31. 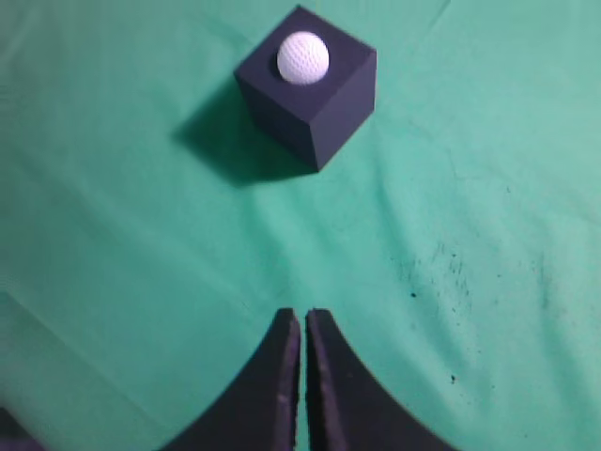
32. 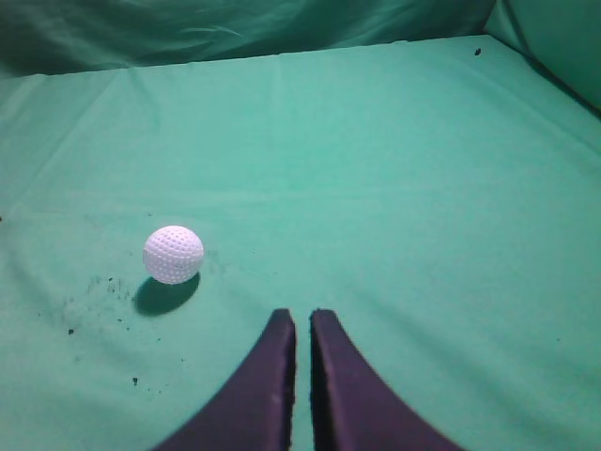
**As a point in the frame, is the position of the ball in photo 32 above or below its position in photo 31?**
Below

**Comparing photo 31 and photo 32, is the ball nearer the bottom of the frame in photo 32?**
Yes

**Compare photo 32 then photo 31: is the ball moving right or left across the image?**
Right

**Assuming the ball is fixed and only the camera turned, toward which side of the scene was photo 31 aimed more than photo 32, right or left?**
Left

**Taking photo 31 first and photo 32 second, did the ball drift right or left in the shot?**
Left

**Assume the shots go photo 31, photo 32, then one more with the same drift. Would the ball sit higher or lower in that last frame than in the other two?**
Lower

